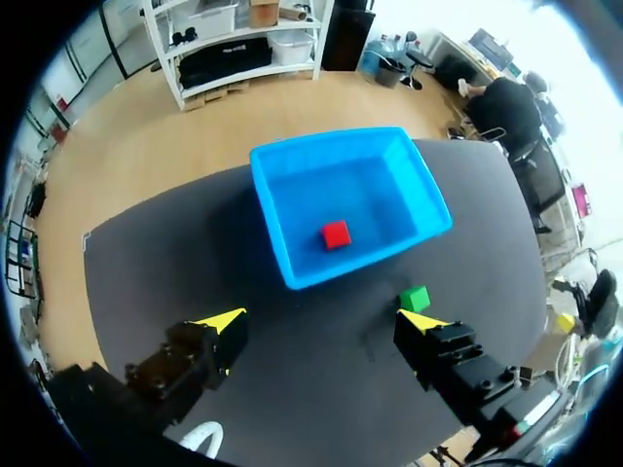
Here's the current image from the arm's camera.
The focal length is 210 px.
* **straight-line distance the red cube at (337, 234) to the surface at (213, 78):** 158.5 cm
* **Euclidean distance the surface at (486, 162) to the surface at (296, 331):** 60.6 cm
* **range to the surface at (267, 370):** 22.6 cm
